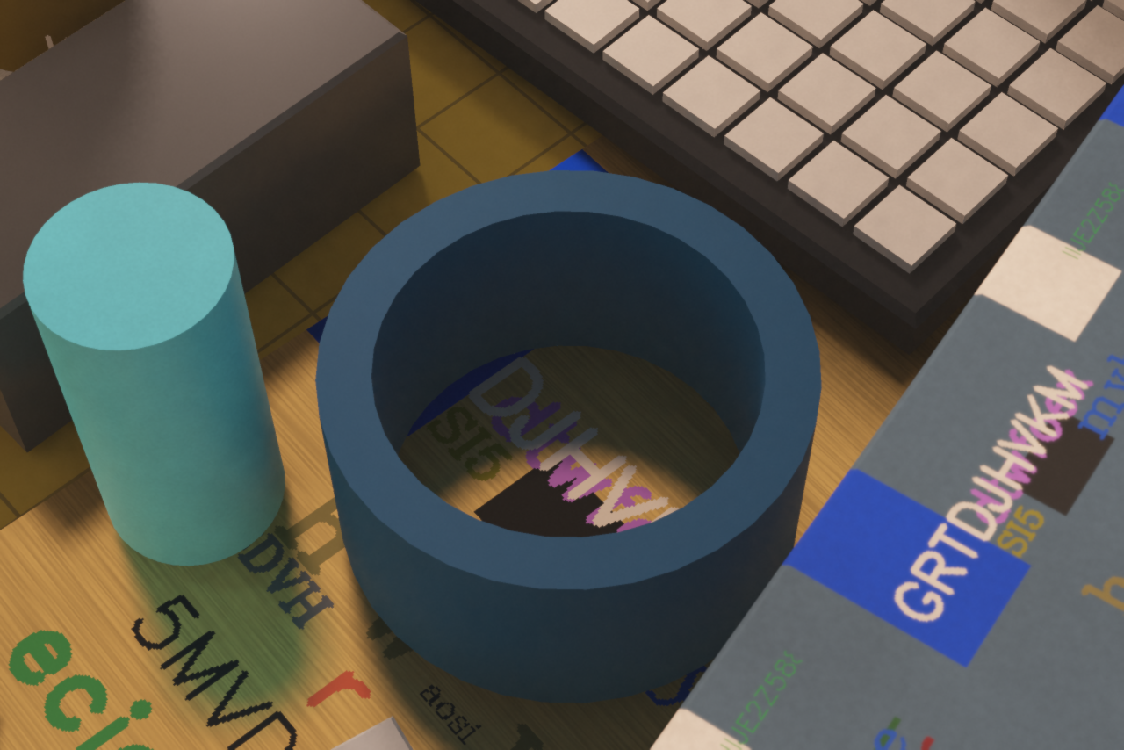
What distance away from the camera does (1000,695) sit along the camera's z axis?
7.49 inches

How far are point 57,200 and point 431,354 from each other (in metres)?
0.08

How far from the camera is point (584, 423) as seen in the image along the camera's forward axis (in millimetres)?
444

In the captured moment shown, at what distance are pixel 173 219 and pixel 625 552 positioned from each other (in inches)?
4.06

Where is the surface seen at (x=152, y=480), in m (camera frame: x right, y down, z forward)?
(-0.079, 0.021, 0.397)

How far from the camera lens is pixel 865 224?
1.485 feet

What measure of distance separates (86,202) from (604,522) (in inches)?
4.99

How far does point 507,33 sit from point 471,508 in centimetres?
12.5

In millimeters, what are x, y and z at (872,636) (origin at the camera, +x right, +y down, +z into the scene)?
(29, 25, 194)

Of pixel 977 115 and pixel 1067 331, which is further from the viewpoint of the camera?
pixel 977 115

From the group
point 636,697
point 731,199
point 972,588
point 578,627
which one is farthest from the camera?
point 731,199

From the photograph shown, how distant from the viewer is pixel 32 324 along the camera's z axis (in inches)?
16.40

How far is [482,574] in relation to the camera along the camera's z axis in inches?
14.54

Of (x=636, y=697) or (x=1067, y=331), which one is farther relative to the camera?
(x=636, y=697)

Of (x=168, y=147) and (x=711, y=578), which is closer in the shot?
(x=711, y=578)

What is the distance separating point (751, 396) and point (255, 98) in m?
0.12

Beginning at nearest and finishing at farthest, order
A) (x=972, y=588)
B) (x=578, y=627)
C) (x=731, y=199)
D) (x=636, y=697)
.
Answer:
(x=972, y=588)
(x=578, y=627)
(x=636, y=697)
(x=731, y=199)

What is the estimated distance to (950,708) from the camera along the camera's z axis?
0.622 feet

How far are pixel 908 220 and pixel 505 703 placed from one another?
0.14 meters

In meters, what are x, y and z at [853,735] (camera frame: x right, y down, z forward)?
(0.027, 0.033, 0.188)

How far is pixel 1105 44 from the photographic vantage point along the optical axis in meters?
0.48

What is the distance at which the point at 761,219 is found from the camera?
460mm

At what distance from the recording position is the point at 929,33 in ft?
1.59
